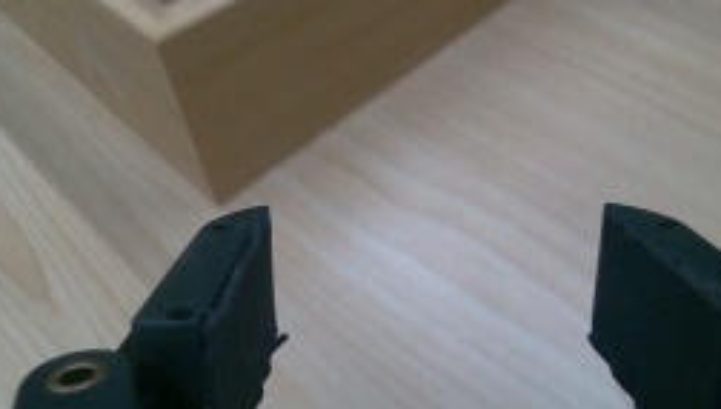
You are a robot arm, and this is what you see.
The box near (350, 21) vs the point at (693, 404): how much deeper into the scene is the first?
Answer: Approximately 149 millimetres
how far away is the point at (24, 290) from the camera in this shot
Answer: Approximately 211 millimetres
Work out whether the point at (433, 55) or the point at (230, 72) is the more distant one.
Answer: The point at (433, 55)
